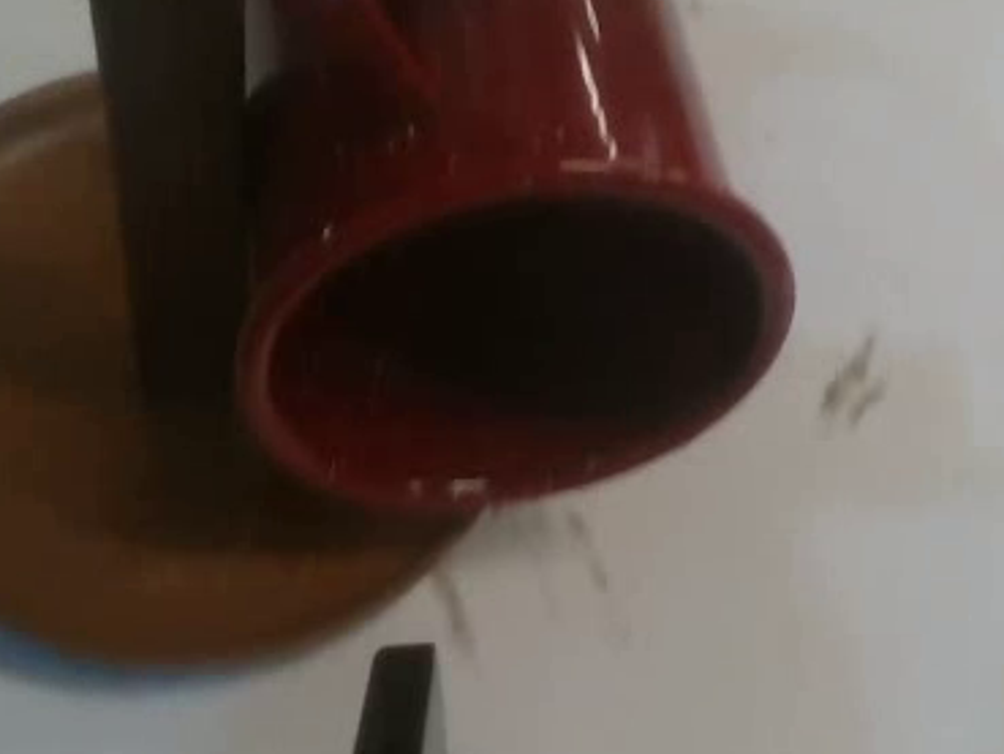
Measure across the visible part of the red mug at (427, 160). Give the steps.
Physical size: about 8.0 cm
Opposite edges: (252, 157), (720, 165)
Apparent size = sqrt((720 - 252)^2 + (165 - 157)^2) = 468 px
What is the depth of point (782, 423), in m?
0.389
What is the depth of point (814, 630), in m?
0.366
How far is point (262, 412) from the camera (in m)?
0.291
